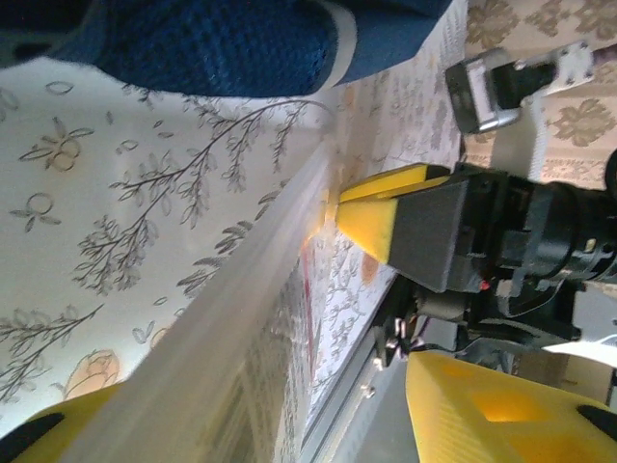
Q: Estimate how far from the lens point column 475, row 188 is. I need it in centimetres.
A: 18.5 cm
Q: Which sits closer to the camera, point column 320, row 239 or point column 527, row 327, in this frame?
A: point column 320, row 239
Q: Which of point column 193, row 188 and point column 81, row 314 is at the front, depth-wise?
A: point column 81, row 314
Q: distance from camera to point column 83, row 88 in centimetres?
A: 10.1 cm
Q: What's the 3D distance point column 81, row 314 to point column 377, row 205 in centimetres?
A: 13.5 cm
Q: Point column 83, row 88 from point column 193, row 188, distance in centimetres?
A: 4.9 cm
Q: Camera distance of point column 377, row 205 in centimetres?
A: 19.1 cm
